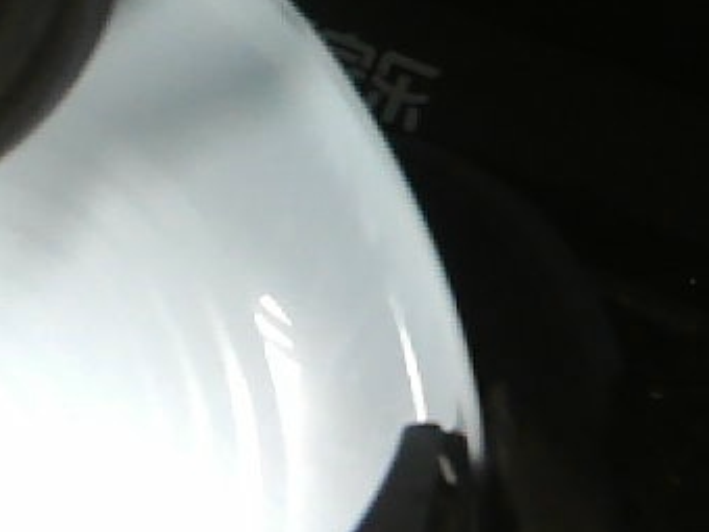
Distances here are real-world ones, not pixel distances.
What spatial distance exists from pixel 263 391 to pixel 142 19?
5.3cm

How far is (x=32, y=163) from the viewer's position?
154mm

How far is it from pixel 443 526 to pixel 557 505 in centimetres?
1.1

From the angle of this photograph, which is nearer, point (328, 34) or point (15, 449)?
point (15, 449)

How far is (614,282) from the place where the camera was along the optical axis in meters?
0.195

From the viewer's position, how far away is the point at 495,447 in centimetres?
10.4

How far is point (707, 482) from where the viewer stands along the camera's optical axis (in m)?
0.187

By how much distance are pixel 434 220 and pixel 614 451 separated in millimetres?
57

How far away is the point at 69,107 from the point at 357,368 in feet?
0.178

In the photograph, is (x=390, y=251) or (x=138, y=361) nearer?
(x=390, y=251)

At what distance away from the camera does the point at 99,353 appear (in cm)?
15.8

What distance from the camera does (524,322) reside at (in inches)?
7.84

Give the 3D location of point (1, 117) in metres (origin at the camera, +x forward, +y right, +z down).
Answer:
(0.122, -0.040, -0.017)

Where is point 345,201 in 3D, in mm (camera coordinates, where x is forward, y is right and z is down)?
(130, -1, -8)

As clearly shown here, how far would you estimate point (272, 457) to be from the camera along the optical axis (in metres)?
0.149

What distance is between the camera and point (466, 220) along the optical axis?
8.00 inches

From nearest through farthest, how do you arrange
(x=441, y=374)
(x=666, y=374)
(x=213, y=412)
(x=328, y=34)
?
(x=441, y=374)
(x=213, y=412)
(x=666, y=374)
(x=328, y=34)

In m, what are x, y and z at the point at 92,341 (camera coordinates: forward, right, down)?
(0.158, -0.038, 0.011)

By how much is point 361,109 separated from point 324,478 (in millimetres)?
52

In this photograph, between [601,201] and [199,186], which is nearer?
[199,186]

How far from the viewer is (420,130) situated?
0.678 ft

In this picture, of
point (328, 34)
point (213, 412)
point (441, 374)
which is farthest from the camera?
point (328, 34)

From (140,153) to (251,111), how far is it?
2.2 cm
